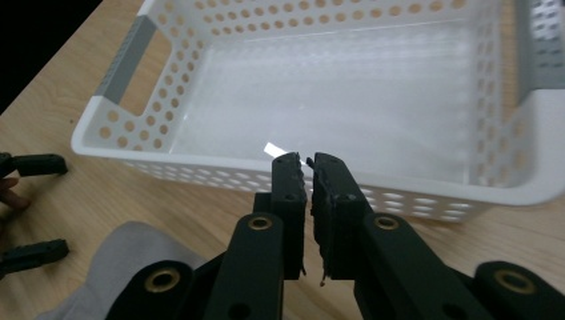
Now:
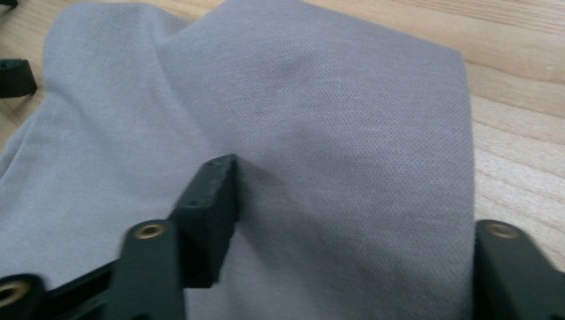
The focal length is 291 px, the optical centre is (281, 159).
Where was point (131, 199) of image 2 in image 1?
out of view
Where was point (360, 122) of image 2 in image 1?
out of view
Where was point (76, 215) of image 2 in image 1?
out of view
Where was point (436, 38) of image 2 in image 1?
[329, 299]
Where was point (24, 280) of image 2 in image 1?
on the gripper
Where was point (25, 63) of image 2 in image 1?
[64, 242]
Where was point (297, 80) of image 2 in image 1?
out of view
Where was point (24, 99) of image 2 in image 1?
[59, 258]
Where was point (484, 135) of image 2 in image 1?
out of view
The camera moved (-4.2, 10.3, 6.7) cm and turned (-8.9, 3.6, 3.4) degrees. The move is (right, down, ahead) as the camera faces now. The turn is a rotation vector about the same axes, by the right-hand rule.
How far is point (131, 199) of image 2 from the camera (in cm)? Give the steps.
In image 1: out of view, so can't triangulate
Depth by eye: about 13.2 cm
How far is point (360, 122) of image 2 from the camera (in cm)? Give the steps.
In image 1: out of view, so can't triangulate
Depth by eye: about 8.1 cm
